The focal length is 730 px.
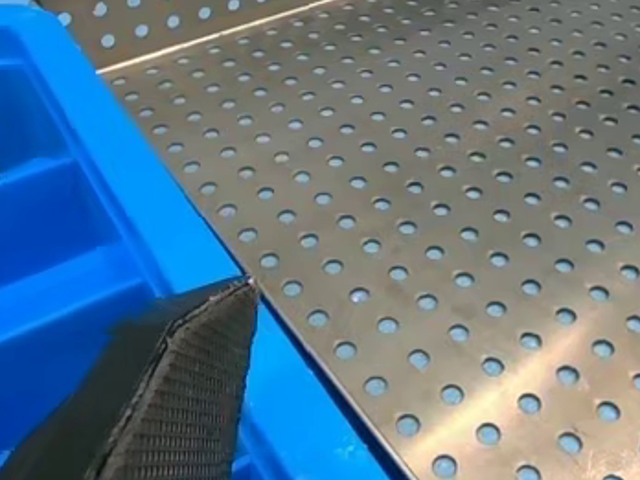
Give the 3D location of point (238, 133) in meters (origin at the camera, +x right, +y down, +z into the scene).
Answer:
(-0.032, -0.043, 0.296)

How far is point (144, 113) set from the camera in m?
0.313

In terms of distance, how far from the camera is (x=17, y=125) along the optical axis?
0.840 ft

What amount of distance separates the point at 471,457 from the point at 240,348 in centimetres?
11.3

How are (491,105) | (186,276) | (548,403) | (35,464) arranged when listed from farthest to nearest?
(491,105) → (548,403) → (186,276) → (35,464)

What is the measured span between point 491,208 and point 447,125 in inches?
1.98

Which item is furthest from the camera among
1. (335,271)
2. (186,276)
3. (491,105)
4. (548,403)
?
(491,105)

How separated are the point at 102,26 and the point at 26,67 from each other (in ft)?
0.342

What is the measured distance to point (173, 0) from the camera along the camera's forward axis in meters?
0.344

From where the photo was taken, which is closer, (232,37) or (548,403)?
(548,403)

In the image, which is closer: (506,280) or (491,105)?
(506,280)

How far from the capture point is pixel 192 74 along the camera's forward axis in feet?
1.091

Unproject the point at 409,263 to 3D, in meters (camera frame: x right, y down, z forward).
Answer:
(0.030, 0.008, 0.241)

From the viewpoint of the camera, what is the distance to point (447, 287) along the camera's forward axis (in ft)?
0.764

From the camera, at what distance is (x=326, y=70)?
0.325 metres

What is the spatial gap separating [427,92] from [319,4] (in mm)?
96

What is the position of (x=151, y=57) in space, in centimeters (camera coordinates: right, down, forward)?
(-7.7, -8.5, 34.6)

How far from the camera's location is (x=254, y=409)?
125 mm

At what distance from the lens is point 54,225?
228mm

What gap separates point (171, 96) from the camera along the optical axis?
319 mm

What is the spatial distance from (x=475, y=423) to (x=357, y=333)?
0.045 m

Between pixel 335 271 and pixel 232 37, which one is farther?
pixel 232 37

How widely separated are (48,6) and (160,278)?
0.683 ft
